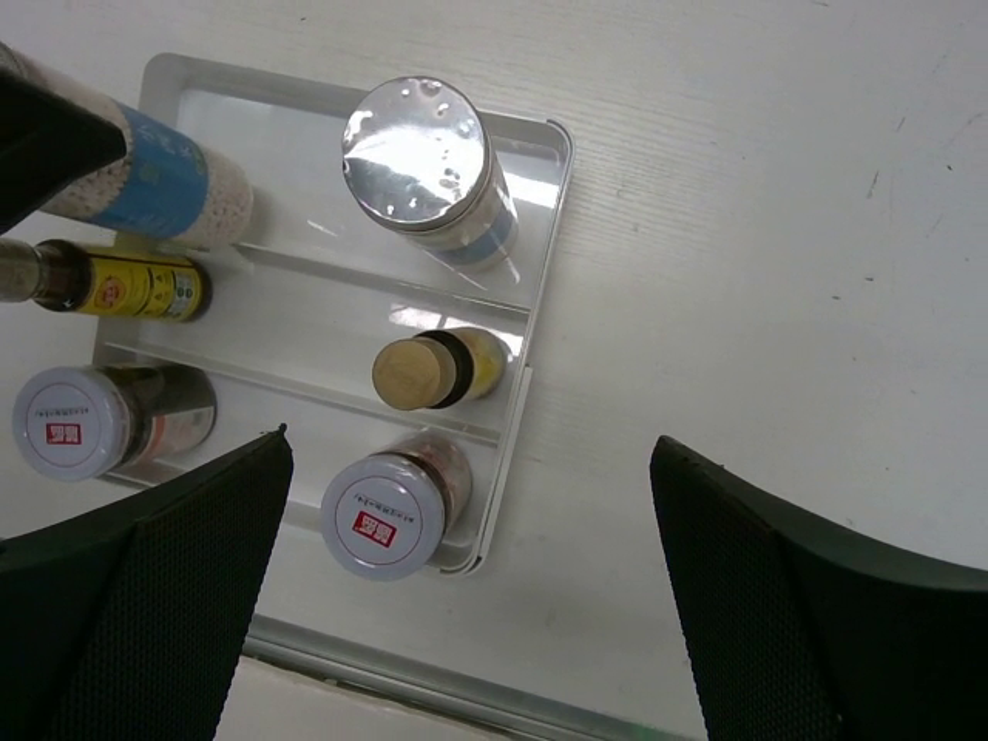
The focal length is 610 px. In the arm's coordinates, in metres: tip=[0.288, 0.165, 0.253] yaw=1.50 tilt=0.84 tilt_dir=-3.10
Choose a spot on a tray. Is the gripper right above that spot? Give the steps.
Tray: at (320, 286)
Spot straight below the gripper: (526, 391)
Offset right in the image ≈ -0.136 m
Offset up in the image ≈ 0.064 m
Image right, in the arm's axes = (cos(yaw), sin(yaw)) = (cos(1.50), sin(1.50)) = (0.071, 0.997)
Image up, in the arm's axes = (-sin(yaw), cos(yaw)) = (-0.997, 0.071)
Move = offset right × image right + offset up × image up = -0.136 × (0.071, 0.997) + 0.064 × (-0.997, 0.071) = (-0.073, -0.131) m
Target = tip + move = (0.288, 0.165) + (-0.073, -0.131) = (0.215, 0.034) m
Distance to move = √((-0.073)² + (-0.131)²) = 0.150 m
Lined up (within 0.02 m)? 0.150 ≥ 0.02, so no
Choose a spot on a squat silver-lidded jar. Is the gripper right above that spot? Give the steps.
Squat silver-lidded jar: at (423, 173)
Spot straight below the gripper: (526, 391)
Offset right in the image ≈ -0.031 m
Offset up in the image ≈ 0.090 m
Image right, in the arm's axes = (cos(yaw), sin(yaw)) = (cos(1.50), sin(1.50)) = (0.071, 0.997)
Image up, in the arm's axes = (-sin(yaw), cos(yaw)) = (-0.997, 0.071)
Move = offset right × image right + offset up × image up = -0.031 × (0.071, 0.997) + 0.090 × (-0.997, 0.071) = (-0.092, -0.025) m
Target = tip + move = (0.288, 0.165) + (-0.092, -0.025) = (0.196, 0.140) m
Distance to move = √((-0.092)² + (-0.025)²) = 0.095 m
Lined up (within 0.02 m)? 0.095 ≥ 0.02, so no
